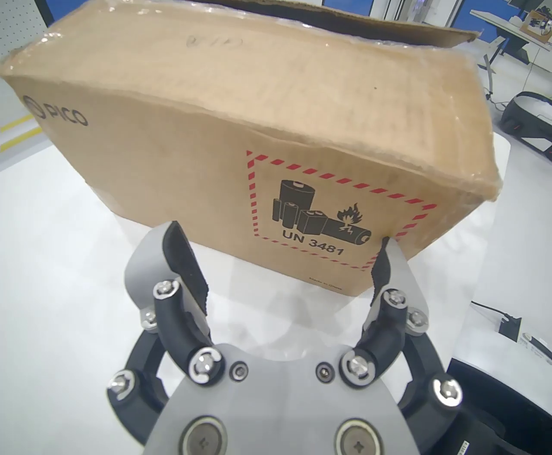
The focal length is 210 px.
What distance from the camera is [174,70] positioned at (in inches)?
4.04

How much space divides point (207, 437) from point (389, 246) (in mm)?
105

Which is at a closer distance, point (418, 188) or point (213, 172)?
point (418, 188)

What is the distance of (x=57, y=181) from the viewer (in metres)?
0.270

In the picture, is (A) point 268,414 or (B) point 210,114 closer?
(A) point 268,414

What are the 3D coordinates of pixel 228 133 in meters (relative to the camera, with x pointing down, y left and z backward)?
(-0.044, 0.025, -0.096)

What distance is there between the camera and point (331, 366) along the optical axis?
58mm

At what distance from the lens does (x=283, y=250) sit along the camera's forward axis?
17.1cm

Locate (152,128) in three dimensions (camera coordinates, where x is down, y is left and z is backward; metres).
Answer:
(-0.054, 0.070, -0.108)

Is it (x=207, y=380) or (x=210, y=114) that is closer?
(x=207, y=380)

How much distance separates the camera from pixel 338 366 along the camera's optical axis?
0.190 ft

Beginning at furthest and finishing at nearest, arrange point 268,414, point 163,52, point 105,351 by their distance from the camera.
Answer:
point 105,351 > point 163,52 > point 268,414

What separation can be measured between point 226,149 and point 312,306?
162 mm

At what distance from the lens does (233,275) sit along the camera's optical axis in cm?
21.3

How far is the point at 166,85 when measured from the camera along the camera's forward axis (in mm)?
97

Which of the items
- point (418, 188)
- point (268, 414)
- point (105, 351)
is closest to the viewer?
point (268, 414)

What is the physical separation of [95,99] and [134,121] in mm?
24

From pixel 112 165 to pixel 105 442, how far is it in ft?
0.690

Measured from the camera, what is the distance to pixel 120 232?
0.769 feet

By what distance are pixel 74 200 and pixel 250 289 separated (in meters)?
0.265

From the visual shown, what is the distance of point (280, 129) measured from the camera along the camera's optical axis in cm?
8.8

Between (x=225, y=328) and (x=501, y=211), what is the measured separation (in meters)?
1.829

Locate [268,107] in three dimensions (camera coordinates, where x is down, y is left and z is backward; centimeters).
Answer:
(-5.4, 0.5, -9.2)
